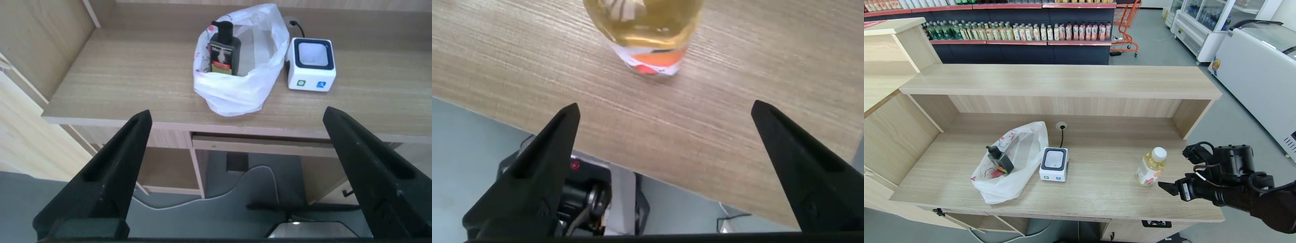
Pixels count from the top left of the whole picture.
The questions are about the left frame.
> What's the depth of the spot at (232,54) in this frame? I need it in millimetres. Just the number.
482
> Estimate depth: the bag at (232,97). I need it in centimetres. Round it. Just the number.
45
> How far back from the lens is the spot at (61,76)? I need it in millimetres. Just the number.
569
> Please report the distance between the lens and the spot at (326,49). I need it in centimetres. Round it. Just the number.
52
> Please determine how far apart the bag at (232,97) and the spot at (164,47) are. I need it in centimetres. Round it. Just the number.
29
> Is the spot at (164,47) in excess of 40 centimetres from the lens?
yes
